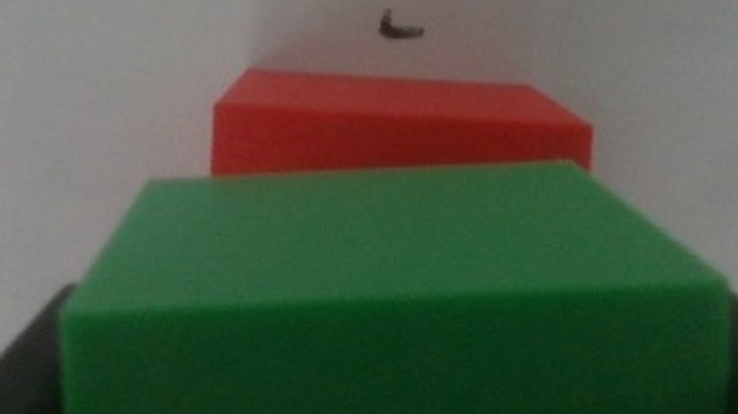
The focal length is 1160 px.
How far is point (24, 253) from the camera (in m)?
0.20
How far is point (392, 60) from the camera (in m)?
0.19
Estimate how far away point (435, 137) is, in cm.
16.6
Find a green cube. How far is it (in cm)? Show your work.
Pixel: (384, 348)
Edge pixels: (63, 345), (726, 345)
Size in the image = 726 − 63 = 663 px
True size ≈ 5.3 cm
Distance = focal length × true size ÷ size in the image = 1160 × 5.3 ÷ 663 = 9.3 cm
